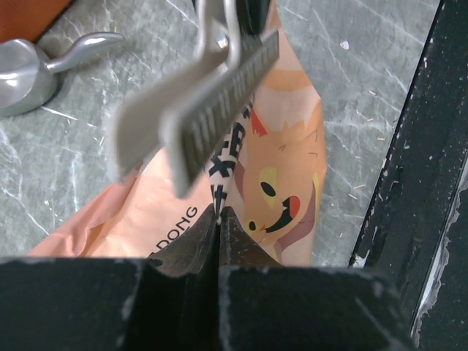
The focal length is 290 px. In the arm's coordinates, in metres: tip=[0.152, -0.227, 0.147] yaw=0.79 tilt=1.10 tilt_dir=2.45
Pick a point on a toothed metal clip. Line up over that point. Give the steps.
Toothed metal clip: pixel (213, 96)
Where the gripper would land: (221, 211)
Error right in the picture ≈ 0.014 m (measured in the arm's xy plane; from this camera angle, the point appears left of the landing spot)
Error up in the picture ≈ 0.023 m
Picture right, in the arm's axes = (cos(yaw), sin(yaw)) = (cos(0.79), sin(0.79)) = (0.704, 0.710)
Picture up, in the arm's axes = (-sin(yaw), cos(yaw)) = (-0.710, 0.704)
Move = error right * picture right + error up * picture up = 0.014 * (0.704, 0.710) + 0.023 * (-0.710, 0.704) = (-0.006, 0.026) m
Goal = tip + move = (0.152, -0.227) + (-0.006, 0.026) = (0.146, -0.201) m
Length of the move = sqrt((-0.006)^2 + 0.026^2) = 0.027 m
Lined up already (within 0.02 m)? 0.027 >= 0.02, so no
